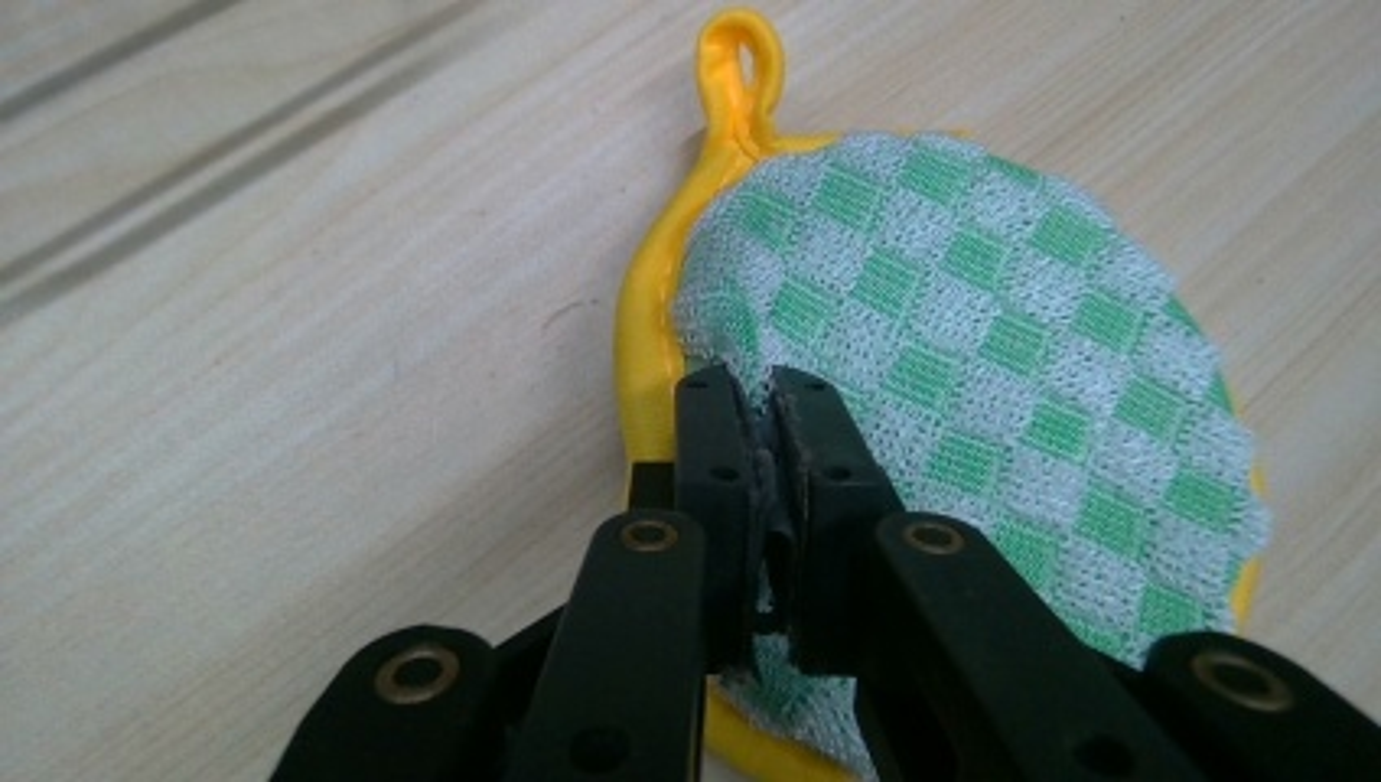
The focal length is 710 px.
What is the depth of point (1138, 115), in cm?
16.5
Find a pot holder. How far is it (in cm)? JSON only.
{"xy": [874, 259], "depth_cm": 12.3}
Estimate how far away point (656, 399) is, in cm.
11.5
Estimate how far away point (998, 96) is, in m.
0.162
